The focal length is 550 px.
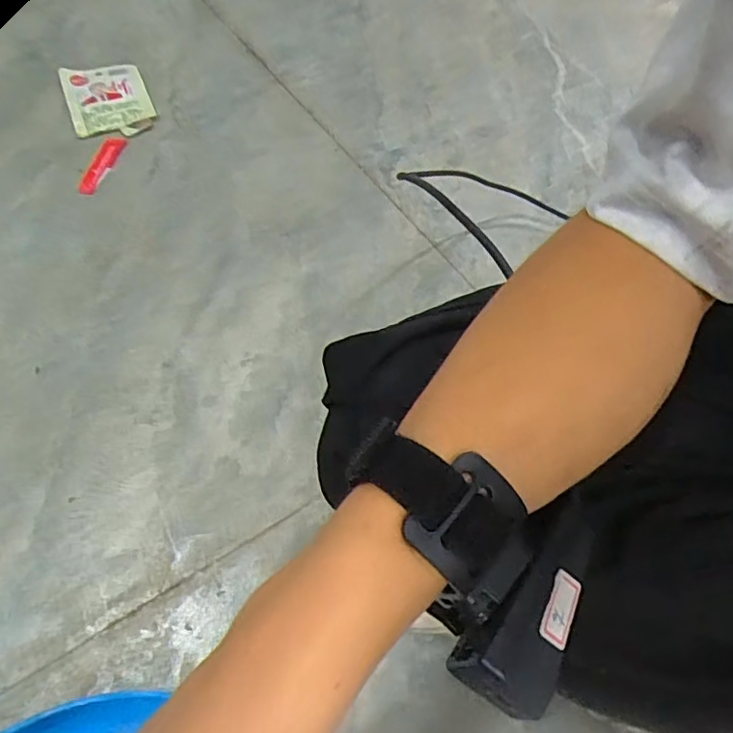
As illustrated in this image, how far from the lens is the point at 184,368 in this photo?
470 millimetres

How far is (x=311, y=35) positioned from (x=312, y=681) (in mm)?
782

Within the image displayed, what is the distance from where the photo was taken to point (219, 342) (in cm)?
48.2

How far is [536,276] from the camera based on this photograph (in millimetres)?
220

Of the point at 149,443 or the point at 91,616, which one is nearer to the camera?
the point at 91,616

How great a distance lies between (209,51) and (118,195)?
263mm

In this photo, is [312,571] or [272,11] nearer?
[312,571]

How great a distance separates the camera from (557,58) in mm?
743

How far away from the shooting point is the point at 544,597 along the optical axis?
0.625ft

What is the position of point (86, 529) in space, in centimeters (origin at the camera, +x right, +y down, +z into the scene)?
(-20.1, 11.7, 39.7)

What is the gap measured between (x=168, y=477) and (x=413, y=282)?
10.81 inches

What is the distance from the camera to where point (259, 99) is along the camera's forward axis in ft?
2.142

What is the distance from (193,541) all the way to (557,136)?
0.586 meters

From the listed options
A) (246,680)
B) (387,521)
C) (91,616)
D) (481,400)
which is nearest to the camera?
(246,680)

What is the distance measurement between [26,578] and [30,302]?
24.4cm

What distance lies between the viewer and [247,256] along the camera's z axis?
530mm

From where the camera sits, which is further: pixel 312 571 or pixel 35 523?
pixel 35 523

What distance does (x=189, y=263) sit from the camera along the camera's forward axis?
525mm

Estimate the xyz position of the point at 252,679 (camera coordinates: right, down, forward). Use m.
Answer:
(-0.030, 0.083, 0.146)

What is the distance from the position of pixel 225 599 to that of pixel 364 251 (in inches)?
13.20

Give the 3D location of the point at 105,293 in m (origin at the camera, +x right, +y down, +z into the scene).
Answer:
(-0.238, -0.067, 0.505)

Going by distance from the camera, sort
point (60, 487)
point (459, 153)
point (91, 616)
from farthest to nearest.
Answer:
point (459, 153)
point (60, 487)
point (91, 616)

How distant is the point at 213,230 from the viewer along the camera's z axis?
1.786 feet
